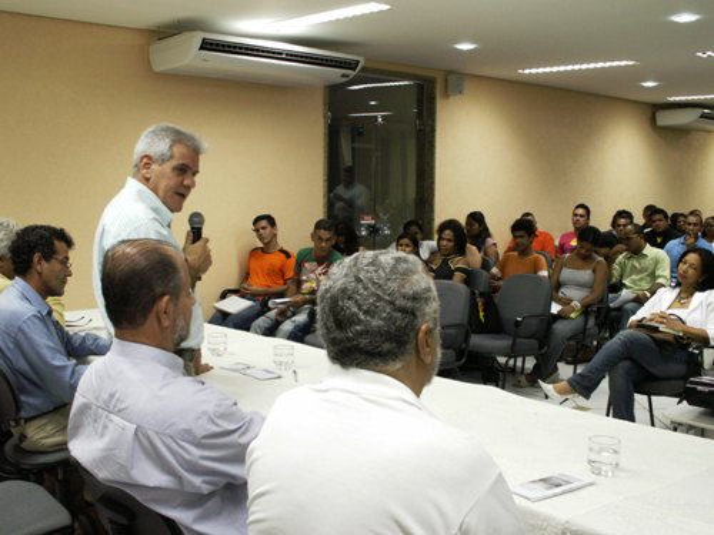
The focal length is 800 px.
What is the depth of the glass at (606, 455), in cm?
198.5
